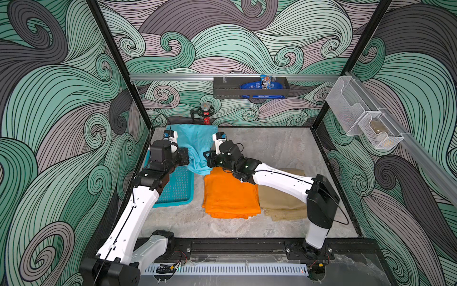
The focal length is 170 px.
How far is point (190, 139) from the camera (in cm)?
87.4
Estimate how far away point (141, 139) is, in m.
1.163
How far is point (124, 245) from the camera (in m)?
0.394
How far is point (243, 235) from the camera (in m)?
0.792
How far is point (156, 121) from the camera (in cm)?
125.1
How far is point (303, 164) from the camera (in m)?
1.043
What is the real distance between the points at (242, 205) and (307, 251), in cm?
31.2
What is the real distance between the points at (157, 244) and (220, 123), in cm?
84.6
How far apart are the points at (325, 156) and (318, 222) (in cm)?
77.3
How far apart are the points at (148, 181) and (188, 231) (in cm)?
42.7
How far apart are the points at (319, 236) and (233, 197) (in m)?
0.401
